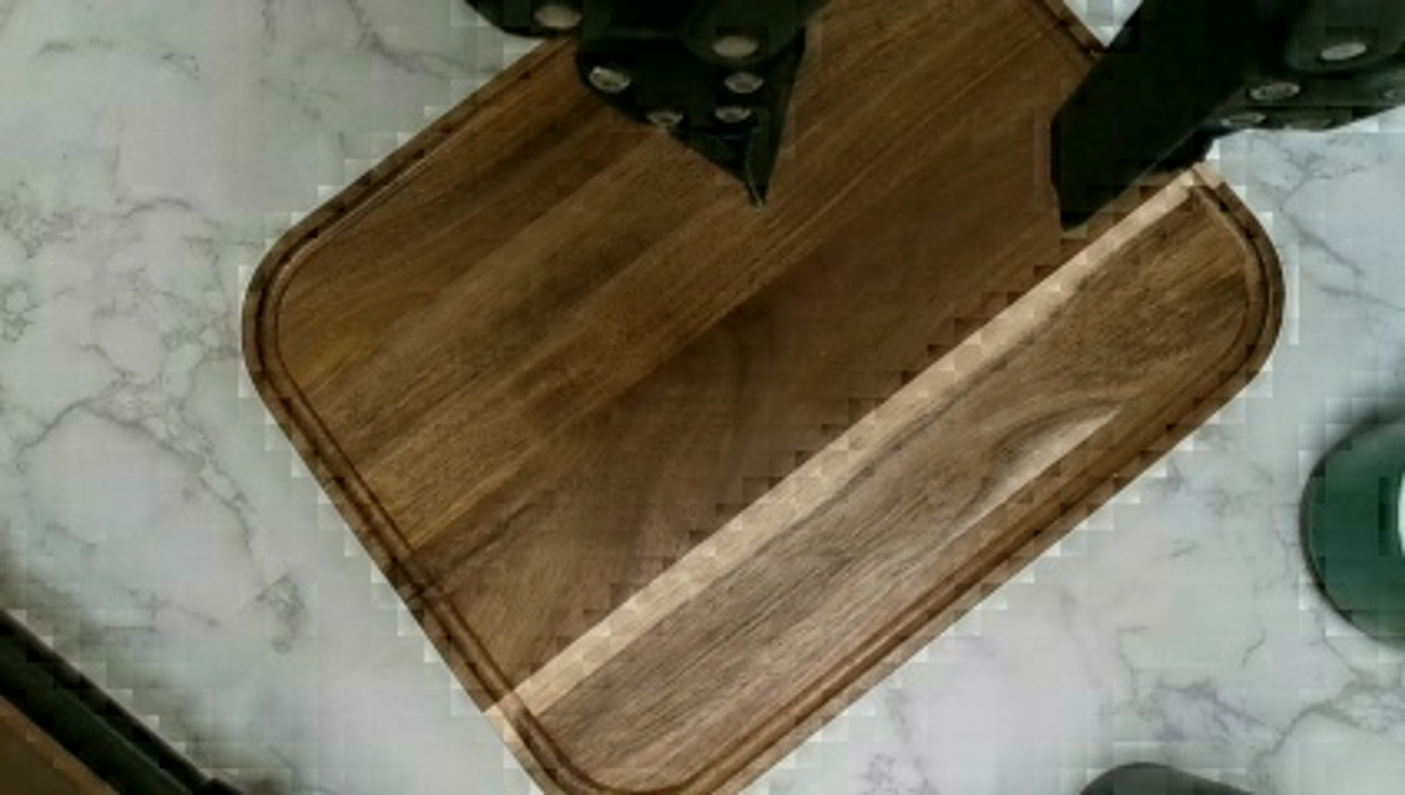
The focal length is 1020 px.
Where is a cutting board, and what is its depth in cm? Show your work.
Position in the image: (700, 428)
Endpoints: (403, 595), (1085, 69)
Apparent span = √((1085 - 403)² + (595 - 69)²) = 861 px
Real span ≈ 38.1 cm
Distance = focal length × real span / apparent span = 1020 × 38.1 / 861 = 45.1 cm
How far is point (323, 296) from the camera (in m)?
0.458
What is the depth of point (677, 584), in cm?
43.5
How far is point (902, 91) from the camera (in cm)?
46.5
